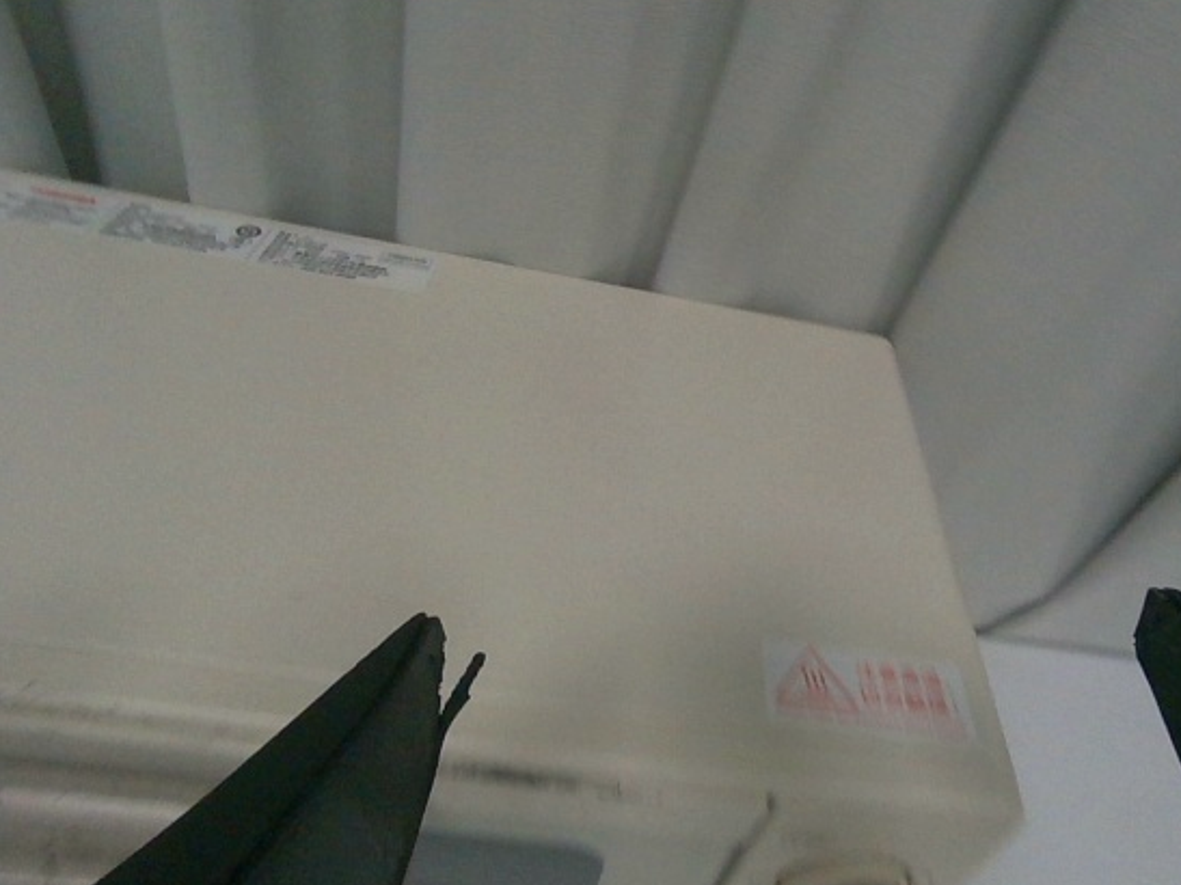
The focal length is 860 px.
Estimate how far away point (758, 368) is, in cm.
31.8
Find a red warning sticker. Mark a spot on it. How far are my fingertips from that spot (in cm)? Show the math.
Where the fingertips would meet: at (755, 620), depth ≈ 10.0 cm
Red warning sticker: at (871, 685), depth ≈ 22.1 cm
Forward = object depth − fingertip depth = 22.1 − 10.0 = 12.1 cm
Right of the fingertips ≈ 3.9 cm
Down from the fingertips ≈ 4.4 cm
Distance = √(forward² + right² + down²) = √(12.1² + 3.9² + 4.4²) = 13.5 cm
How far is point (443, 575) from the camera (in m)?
0.22
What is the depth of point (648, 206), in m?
0.32
